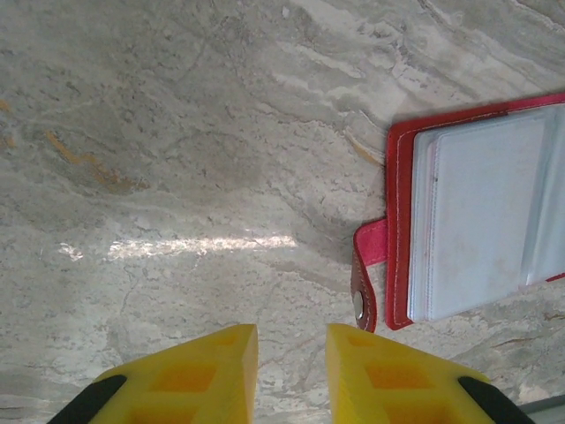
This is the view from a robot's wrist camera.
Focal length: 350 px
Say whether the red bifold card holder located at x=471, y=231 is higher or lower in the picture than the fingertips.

Higher.

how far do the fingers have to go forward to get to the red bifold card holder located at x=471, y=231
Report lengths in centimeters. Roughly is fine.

7 cm.

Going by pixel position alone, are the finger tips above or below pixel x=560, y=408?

Above.

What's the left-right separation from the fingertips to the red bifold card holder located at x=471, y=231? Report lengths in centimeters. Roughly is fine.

Right: 8 cm.

